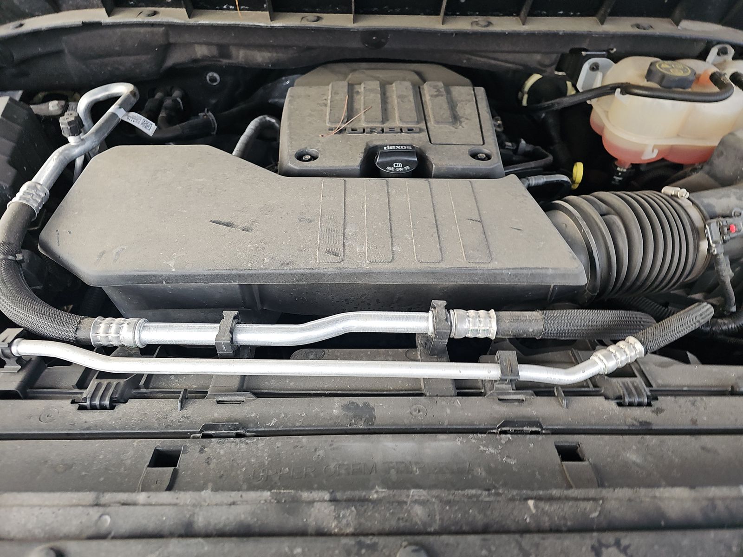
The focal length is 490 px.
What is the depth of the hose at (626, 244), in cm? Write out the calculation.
Edges: (550, 220), (703, 220)
Physical span ≈ 18.1 cm
Span in pixels = 703 - 550 = 153 px
Distance from the camera = focal length * physical span / span in pixels = 490 * 18.1 / 153 = 58.0 cm
